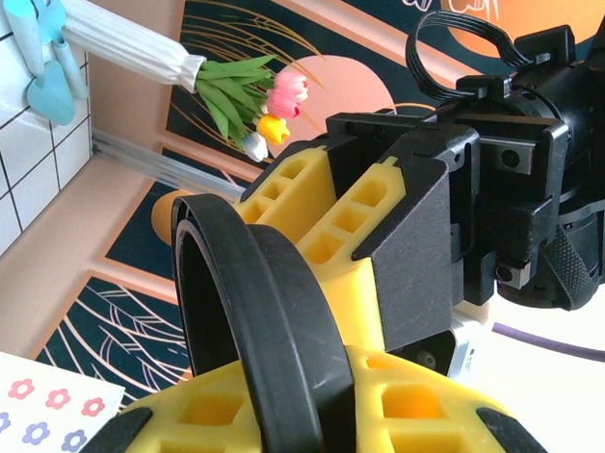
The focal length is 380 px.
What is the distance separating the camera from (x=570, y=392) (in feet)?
2.559

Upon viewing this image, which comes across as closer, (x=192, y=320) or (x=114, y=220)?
(x=192, y=320)

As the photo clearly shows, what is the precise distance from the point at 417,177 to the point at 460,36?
560mm

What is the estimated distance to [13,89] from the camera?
45.4 centimetres

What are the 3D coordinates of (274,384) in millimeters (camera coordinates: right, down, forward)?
(-4, 25, 60)

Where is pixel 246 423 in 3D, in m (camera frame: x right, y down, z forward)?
(-0.009, 0.031, 0.060)

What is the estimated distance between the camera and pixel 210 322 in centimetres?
15.9

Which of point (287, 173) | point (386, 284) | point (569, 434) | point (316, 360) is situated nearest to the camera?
point (316, 360)

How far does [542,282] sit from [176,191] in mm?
734

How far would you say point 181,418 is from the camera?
2.41 inches

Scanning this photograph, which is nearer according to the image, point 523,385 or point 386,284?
point 386,284

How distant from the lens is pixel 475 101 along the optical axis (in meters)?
0.159

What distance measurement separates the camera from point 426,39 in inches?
22.45

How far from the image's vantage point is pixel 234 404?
0.068 meters

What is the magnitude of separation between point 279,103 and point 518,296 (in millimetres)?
372

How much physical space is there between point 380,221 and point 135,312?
2.021 ft

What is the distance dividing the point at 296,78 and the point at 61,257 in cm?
48.3

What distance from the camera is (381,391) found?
0.226 feet

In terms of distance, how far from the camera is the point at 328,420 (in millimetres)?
62

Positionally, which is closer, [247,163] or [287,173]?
[287,173]

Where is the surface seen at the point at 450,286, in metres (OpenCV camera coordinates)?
(0.048, 0.019, 0.123)

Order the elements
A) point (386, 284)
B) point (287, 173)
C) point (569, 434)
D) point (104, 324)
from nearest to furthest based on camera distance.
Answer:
point (386, 284) → point (287, 173) → point (104, 324) → point (569, 434)

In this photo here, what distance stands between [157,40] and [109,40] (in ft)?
0.196
